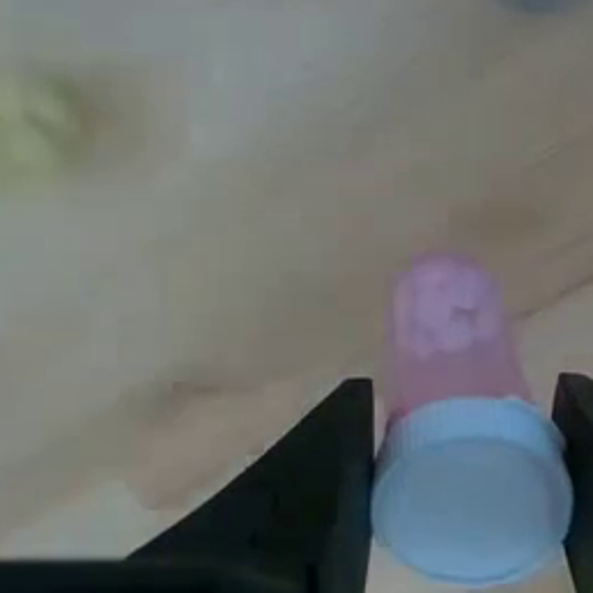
width of the round white cap near (474, 490) (centimeters): 2.3
sensor-to-round white cap near (474, 490) distance (centimeters): 8.7
